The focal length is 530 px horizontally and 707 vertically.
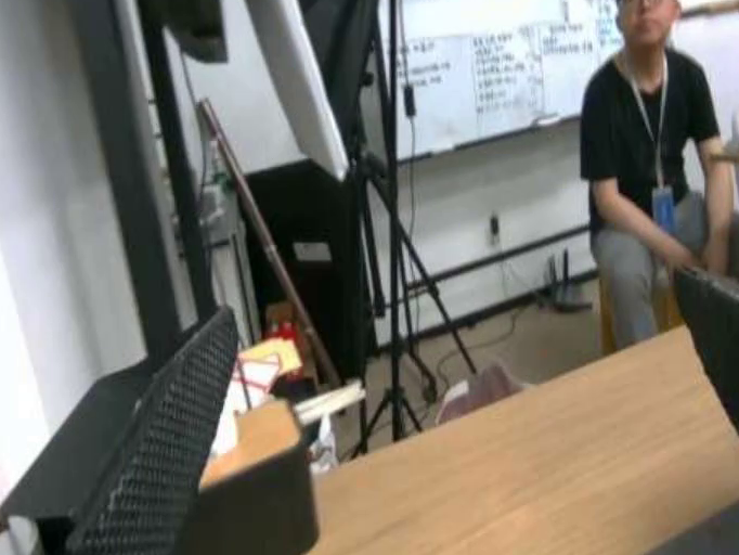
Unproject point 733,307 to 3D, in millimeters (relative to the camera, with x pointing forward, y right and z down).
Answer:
(93, 68, 4)

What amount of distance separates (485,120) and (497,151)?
0.861ft

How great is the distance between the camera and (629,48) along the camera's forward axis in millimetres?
1621

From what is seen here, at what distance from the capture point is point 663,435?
0.468 meters

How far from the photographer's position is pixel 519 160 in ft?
8.890

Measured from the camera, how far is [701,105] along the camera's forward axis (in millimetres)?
1653

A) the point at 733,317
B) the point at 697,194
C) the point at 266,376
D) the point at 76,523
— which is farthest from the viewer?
the point at 697,194

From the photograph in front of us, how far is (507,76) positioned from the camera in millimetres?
2419

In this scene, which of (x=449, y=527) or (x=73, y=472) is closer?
(x=73, y=472)

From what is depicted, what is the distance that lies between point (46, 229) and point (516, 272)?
2542 mm

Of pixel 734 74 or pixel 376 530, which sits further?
pixel 734 74

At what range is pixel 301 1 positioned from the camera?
1012mm

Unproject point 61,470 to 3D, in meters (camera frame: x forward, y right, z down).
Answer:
(0.079, -0.044, 0.021)

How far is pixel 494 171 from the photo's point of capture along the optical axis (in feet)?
8.842

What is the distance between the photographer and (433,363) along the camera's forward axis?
2.551 m

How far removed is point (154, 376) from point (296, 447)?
36.9 cm

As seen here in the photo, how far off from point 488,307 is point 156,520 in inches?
111.62

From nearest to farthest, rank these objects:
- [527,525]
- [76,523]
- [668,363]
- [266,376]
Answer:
[76,523] → [527,525] → [668,363] → [266,376]

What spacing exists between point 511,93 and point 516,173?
38.6 centimetres

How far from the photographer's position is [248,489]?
17.15 inches

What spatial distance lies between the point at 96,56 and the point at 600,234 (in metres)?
1.587

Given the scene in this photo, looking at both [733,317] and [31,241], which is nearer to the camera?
[733,317]

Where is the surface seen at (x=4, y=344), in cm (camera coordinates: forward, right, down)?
(45.8, -30.1, 4.1)
